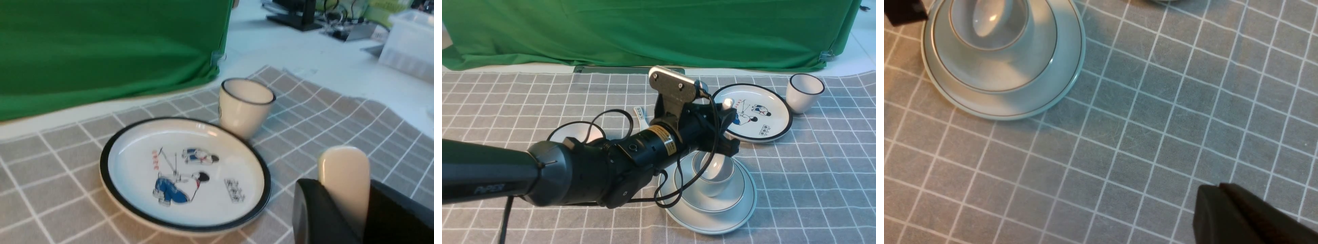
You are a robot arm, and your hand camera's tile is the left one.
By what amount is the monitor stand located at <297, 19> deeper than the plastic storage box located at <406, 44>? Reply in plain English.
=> Approximately 239 mm.
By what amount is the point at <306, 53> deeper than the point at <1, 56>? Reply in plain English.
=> Approximately 566 mm.
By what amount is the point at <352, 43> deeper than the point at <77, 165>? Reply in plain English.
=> Approximately 822 mm.
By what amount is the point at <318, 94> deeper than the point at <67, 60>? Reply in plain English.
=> Approximately 253 mm.
